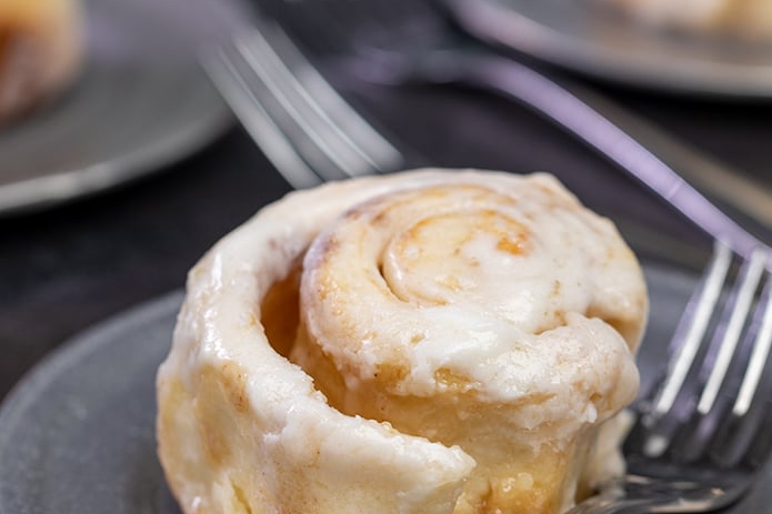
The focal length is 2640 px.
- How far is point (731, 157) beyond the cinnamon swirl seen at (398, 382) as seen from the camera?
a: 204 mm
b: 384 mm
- a
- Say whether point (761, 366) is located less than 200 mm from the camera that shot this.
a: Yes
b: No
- b
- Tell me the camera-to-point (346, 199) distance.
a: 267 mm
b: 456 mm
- b
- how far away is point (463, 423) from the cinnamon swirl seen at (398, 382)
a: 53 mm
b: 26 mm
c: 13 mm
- c
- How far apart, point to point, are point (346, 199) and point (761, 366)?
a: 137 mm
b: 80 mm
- b
